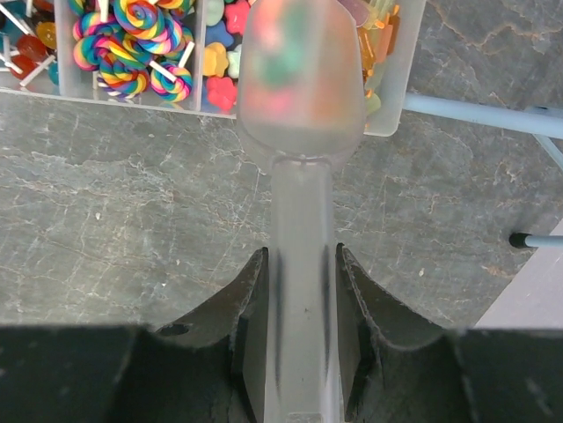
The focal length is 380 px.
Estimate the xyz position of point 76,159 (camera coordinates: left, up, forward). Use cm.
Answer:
(14.5, 3.6, 27.9)

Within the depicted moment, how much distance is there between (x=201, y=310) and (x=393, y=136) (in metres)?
0.30

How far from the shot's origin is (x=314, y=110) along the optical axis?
0.14 m

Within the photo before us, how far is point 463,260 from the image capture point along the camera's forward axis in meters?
0.44

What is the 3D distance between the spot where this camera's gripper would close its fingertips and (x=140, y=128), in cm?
19.0

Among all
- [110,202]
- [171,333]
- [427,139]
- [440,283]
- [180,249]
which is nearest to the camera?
[171,333]

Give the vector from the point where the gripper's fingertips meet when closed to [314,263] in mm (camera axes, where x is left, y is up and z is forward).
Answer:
(-3, -1, -13)

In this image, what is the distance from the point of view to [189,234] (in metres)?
0.33

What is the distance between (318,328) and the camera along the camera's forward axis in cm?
13.1

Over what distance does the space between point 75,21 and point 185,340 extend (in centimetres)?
22.4

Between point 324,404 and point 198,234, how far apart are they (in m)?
0.22

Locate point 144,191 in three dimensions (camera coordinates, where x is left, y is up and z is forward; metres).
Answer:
(0.105, 0.015, 0.301)

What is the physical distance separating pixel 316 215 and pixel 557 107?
0.40 metres

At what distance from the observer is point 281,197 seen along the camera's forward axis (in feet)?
0.46

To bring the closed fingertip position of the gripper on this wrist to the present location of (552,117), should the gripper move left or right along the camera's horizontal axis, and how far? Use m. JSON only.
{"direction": "right", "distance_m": 0.165}

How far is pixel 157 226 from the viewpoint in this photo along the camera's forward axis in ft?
1.03

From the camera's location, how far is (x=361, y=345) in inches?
2.85

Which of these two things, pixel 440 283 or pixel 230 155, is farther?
pixel 440 283

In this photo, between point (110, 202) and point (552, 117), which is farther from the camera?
point (110, 202)

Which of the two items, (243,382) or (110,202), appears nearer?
(243,382)

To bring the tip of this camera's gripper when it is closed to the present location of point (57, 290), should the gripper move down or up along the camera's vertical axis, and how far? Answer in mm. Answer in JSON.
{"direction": "down", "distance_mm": 45}

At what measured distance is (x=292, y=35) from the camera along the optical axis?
14.6cm

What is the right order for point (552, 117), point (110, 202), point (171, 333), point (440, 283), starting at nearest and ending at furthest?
point (171, 333) → point (552, 117) → point (110, 202) → point (440, 283)

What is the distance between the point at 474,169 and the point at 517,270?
0.18 meters

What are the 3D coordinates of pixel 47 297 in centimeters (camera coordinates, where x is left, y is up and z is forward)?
(18.3, -6.8, 31.1)

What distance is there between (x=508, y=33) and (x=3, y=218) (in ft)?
1.47

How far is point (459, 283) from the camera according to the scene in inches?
17.88
